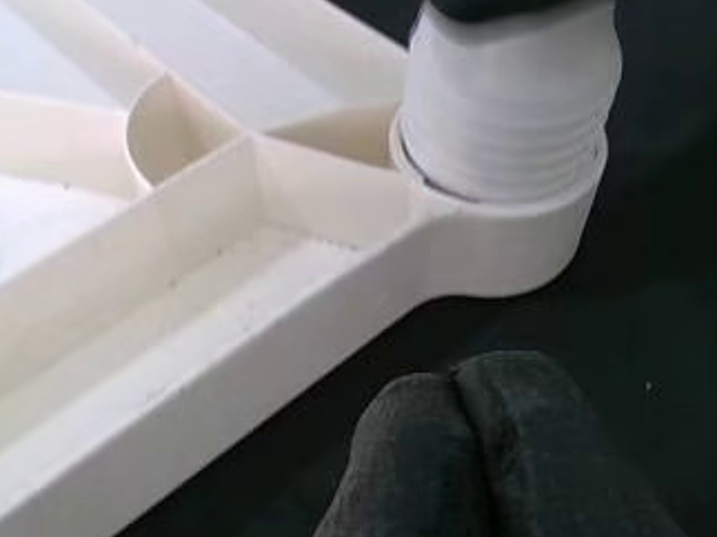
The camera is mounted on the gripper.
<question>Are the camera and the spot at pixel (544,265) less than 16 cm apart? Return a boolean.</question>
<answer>false</answer>
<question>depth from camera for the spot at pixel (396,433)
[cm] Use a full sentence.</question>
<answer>The spot at pixel (396,433) has a depth from the camera of 7.8 cm.</answer>
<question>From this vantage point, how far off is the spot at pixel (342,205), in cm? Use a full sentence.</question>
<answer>The z-distance from the camera to the spot at pixel (342,205) is 23.4 cm.</answer>
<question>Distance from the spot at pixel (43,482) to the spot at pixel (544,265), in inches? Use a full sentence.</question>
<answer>The actual distance between the spot at pixel (544,265) and the spot at pixel (43,482) is close to 5.1 in.</answer>
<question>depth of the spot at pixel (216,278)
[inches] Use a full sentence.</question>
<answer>The spot at pixel (216,278) lies at roughly 9.4 in from the camera.</answer>
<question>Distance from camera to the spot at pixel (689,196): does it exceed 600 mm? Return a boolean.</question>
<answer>false</answer>
